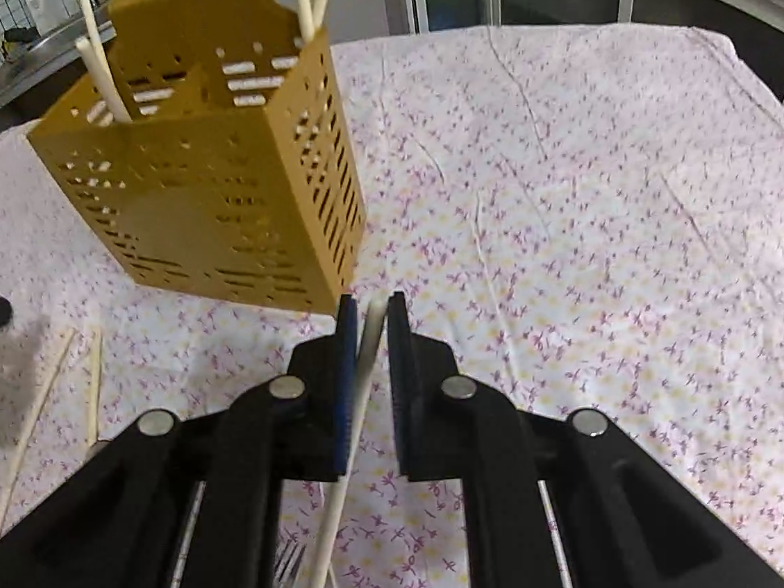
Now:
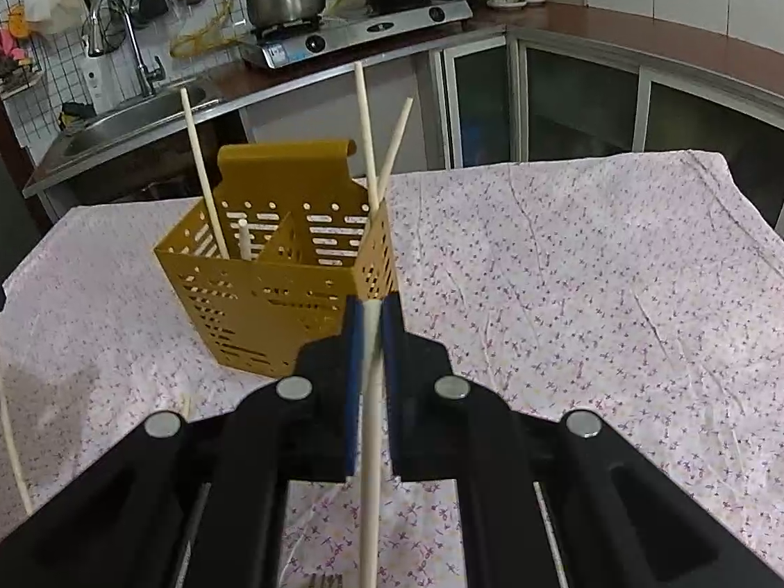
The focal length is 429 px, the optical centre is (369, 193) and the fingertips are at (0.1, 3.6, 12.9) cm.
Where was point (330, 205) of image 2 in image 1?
[251, 45]
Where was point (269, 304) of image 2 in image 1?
[172, 187]
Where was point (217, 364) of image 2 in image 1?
[132, 284]
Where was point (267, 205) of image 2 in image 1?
[173, 64]
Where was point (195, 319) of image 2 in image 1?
[93, 226]
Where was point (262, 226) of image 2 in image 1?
[169, 91]
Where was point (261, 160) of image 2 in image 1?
out of view
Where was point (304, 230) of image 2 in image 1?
[220, 86]
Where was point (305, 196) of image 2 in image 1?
[219, 38]
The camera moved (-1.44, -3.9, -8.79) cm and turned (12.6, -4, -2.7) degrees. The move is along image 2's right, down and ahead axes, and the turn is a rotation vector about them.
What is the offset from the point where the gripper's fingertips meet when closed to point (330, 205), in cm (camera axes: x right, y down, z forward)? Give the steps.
In image 1: (251, 45)
Lens distortion: too large to triangulate
Depth ≈ 30.4 cm
Right of the camera = (x - centre x) * depth / focal length = (330 - 369) * 30.4 / 429 = -2.8 cm
Down from the camera = (y - centre y) * depth / focal length = (205 - 193) * 30.4 / 429 = 0.9 cm
Offset = (right, down, depth) - fingertips = (-2.8, 0.9, 30.4) - (0.1, 3.6, 12.9) = (-2.9, -2.7, 17.5) cm
Is that point where the fingertips would close? no
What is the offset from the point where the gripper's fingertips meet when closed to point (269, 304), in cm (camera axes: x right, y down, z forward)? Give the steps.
In image 1: (172, 187)
Lens distortion: too large to triangulate
Depth ≈ 26.4 cm
Right of the camera ≈ -6.4 cm
Down from the camera ≈ 7.1 cm
Offset = (right, down, depth) - fingertips = (-6.4, 7.1, 26.4) - (0.1, 3.6, 12.9) = (-6.5, 3.5, 13.5) cm
Is that point where the fingertips would close? no
